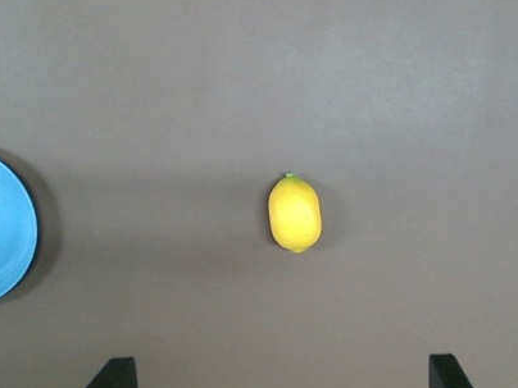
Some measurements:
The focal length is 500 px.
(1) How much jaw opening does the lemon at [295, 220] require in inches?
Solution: 2.2 in, roughly.
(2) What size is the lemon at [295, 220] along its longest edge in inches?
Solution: 3.6 in end to end.
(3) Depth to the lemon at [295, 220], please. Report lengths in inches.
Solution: It's about 21.6 in away.
